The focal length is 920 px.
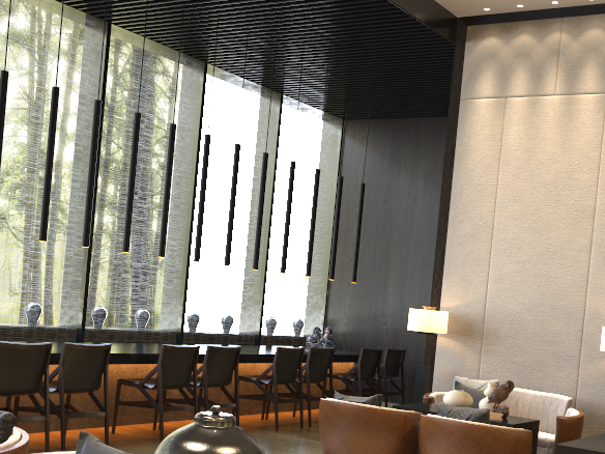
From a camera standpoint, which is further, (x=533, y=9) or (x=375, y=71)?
(x=375, y=71)

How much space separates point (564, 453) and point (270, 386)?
438cm

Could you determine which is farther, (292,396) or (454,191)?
(292,396)

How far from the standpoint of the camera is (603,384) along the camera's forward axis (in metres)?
7.88

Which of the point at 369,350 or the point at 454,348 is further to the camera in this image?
the point at 369,350

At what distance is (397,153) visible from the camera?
12870 mm

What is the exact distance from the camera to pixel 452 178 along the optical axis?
29.5 feet

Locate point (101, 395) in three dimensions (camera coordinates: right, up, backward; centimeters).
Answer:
(-179, -150, -813)

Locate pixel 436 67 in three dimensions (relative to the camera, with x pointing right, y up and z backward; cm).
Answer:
(145, 171, -1009)

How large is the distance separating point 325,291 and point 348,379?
2.89 meters

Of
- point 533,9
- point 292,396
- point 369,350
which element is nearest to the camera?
point 533,9

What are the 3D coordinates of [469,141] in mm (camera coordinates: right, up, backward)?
(1618, 819, -8927)

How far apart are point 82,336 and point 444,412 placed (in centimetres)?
471

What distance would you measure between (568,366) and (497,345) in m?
0.70

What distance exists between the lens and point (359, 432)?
6393 mm

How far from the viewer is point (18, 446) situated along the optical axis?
12.7 ft

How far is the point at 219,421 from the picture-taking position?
88.7 inches

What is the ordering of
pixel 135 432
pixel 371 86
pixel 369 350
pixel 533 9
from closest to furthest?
pixel 135 432, pixel 533 9, pixel 369 350, pixel 371 86

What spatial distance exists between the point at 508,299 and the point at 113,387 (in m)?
3.72

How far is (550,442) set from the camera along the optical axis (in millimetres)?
7365

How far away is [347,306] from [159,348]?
4610mm

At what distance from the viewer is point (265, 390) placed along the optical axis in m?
8.99

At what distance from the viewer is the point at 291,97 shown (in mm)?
12331
